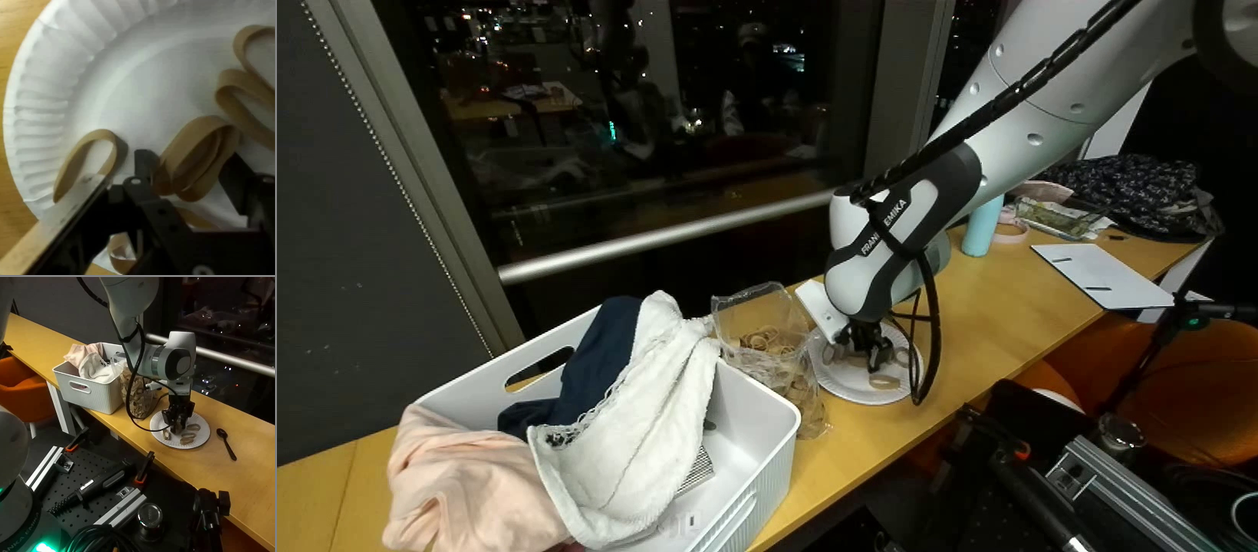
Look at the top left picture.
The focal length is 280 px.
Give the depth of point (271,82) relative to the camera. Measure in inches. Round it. about 5in
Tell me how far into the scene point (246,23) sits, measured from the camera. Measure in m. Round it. about 0.13m
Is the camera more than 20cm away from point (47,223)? no
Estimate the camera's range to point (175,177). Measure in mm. about 154mm
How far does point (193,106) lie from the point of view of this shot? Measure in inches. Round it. about 6in
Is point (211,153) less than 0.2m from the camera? yes
